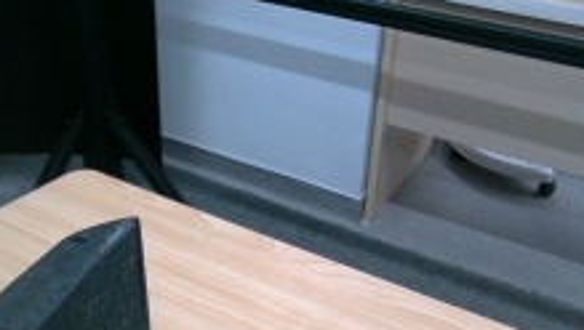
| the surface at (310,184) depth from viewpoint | 1752 mm |
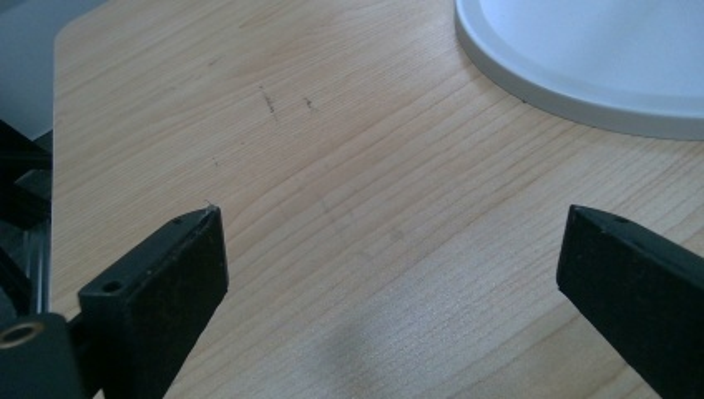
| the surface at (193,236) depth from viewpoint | 81 mm |
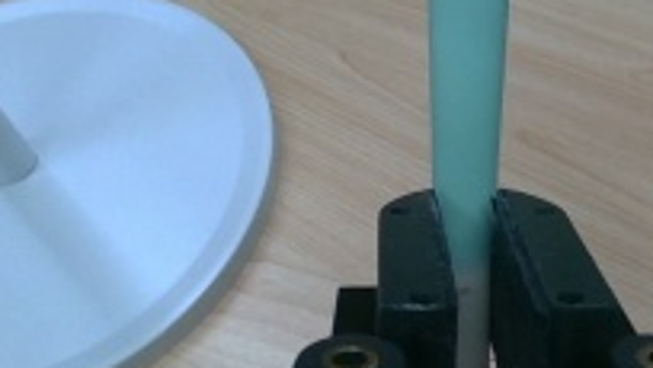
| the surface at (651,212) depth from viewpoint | 254 mm |
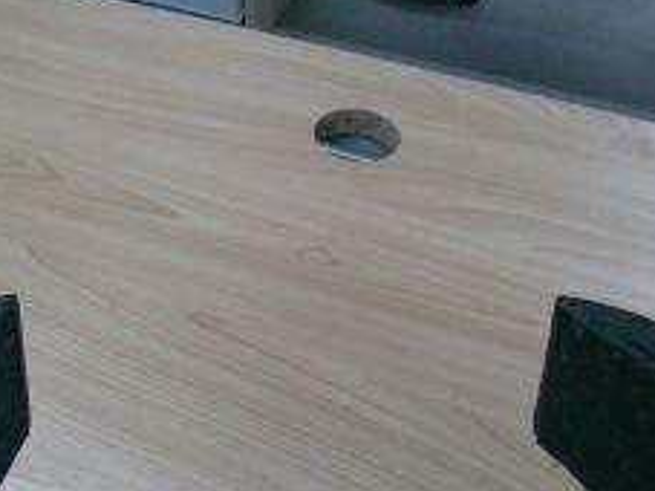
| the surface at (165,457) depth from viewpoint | 224 mm |
